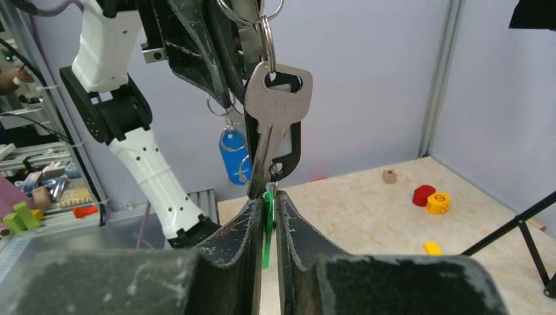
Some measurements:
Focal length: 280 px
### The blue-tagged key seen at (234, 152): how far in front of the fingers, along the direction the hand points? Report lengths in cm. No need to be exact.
Around 7 centimeters to go.

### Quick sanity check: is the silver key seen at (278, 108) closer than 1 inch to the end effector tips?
no

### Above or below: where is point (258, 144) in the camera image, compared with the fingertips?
In the camera image, point (258, 144) is above the fingertips.

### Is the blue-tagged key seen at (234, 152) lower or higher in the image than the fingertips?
In the image, the blue-tagged key seen at (234, 152) appears higher than the fingertips.

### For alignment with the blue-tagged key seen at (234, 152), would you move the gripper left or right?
The answer is left.

